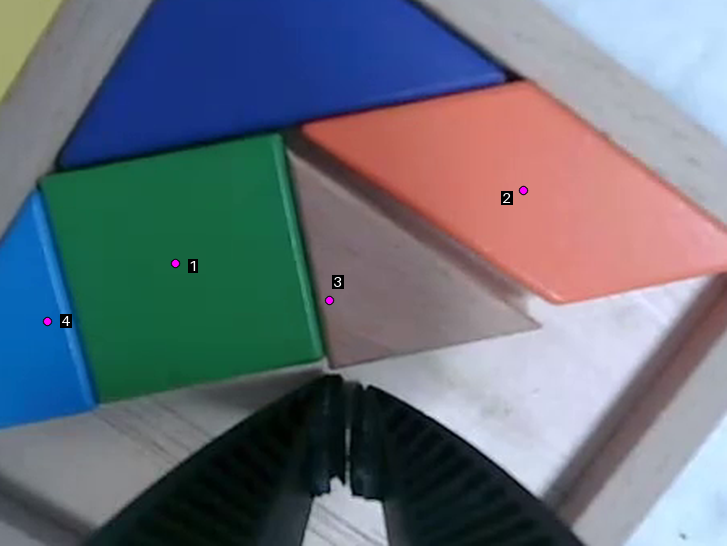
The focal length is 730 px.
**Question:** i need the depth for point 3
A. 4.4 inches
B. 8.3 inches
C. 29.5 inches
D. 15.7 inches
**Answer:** A. 4.4 inches

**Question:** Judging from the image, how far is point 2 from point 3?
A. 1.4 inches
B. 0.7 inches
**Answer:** A. 1.4 inches

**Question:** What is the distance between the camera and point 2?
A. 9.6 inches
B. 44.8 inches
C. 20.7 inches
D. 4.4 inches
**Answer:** D. 4.4 inches

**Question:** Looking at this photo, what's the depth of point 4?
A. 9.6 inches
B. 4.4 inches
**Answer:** B. 4.4 inches

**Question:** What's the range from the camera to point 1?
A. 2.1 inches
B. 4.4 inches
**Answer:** B. 4.4 inches

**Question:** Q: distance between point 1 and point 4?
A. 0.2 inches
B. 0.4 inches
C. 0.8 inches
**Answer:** C. 0.8 inches

